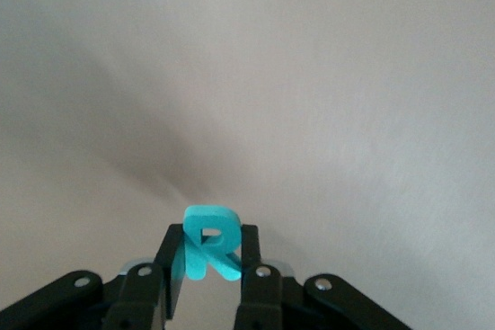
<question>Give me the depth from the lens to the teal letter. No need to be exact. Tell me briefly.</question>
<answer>It's 15 cm away.</answer>
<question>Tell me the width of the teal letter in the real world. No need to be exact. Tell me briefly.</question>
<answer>It measures about 2 cm.</answer>
